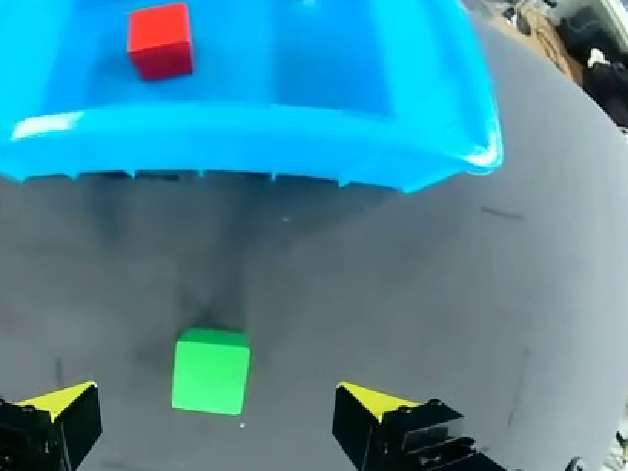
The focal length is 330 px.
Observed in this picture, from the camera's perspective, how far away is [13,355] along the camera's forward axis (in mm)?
113

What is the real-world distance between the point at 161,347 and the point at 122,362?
2.4cm

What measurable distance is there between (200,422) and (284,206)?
0.383 feet

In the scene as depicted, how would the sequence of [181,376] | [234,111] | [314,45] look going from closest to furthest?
1. [234,111]
2. [181,376]
3. [314,45]

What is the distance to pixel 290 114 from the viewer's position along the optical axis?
0.088 metres

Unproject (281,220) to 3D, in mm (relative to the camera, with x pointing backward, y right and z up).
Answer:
(-156, -15, 7)

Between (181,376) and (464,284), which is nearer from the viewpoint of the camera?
(181,376)

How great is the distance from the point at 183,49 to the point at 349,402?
164mm

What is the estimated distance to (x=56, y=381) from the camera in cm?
11.9

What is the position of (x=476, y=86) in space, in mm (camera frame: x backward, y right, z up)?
(-106, 67, 58)

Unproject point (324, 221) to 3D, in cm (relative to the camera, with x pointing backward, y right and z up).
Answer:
(-16.1, 0.5, 0.7)

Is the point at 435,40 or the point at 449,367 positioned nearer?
the point at 435,40

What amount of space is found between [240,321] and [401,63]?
164mm

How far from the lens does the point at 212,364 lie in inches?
4.50

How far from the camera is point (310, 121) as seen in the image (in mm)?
90

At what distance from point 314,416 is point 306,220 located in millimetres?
100

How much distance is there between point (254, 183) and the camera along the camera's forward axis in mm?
155

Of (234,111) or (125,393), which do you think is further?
(125,393)

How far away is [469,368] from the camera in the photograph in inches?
6.85

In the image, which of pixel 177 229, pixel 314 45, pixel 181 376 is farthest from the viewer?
pixel 314 45

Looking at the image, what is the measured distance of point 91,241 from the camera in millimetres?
133

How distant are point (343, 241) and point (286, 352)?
61mm

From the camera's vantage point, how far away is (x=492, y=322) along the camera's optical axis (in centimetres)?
18.1
